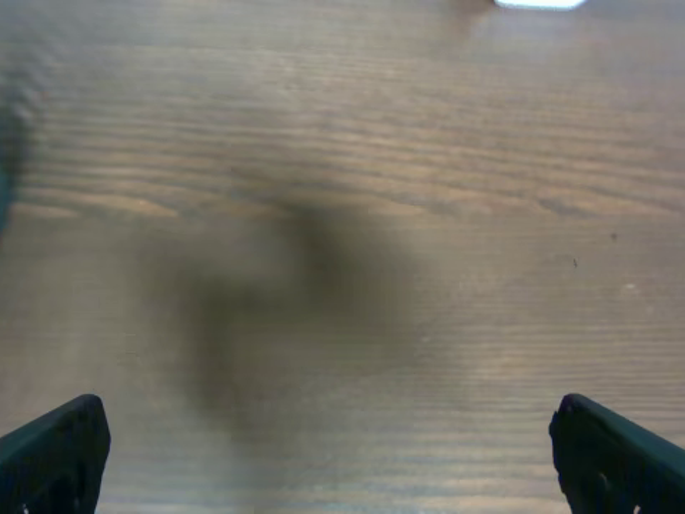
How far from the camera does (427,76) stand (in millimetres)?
362

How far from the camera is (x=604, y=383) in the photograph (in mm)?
282

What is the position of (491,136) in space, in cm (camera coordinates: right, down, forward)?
(11.0, -8.9, 34.6)

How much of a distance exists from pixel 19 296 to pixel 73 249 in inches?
1.54

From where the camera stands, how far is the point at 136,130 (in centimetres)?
31.3

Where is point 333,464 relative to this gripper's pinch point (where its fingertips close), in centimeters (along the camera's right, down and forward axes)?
(-0.1, 7.7, 15.1)

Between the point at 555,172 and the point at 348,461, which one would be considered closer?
the point at 348,461

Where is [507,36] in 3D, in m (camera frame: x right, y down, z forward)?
(0.137, -0.184, 0.390)

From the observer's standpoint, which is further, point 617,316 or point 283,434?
point 617,316

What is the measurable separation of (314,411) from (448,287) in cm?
11.2

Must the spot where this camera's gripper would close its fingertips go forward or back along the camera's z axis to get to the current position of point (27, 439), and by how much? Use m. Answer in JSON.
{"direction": "back", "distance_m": 0.021}

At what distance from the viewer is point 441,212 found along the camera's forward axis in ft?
1.035

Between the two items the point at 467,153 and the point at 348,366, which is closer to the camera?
the point at 348,366

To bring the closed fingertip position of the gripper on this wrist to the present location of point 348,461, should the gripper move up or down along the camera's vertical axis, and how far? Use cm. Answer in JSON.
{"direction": "down", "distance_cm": 7.6}

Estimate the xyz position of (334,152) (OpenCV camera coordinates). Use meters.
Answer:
(-0.006, -0.073, 0.324)

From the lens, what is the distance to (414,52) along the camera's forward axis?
370 millimetres

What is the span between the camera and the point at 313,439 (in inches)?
9.83

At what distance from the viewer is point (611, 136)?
36.0cm

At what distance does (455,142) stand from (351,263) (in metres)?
0.126

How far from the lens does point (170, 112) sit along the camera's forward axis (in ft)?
1.055

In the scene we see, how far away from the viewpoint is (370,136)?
1.093 feet

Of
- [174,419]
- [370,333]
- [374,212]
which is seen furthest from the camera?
[374,212]

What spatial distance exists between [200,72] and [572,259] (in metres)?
0.294

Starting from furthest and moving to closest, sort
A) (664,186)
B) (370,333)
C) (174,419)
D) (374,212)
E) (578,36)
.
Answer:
(578,36)
(664,186)
(374,212)
(370,333)
(174,419)

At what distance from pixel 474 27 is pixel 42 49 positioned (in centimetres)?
33.9

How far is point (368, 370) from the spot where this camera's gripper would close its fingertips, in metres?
0.177

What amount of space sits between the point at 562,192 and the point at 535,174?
0.022 metres
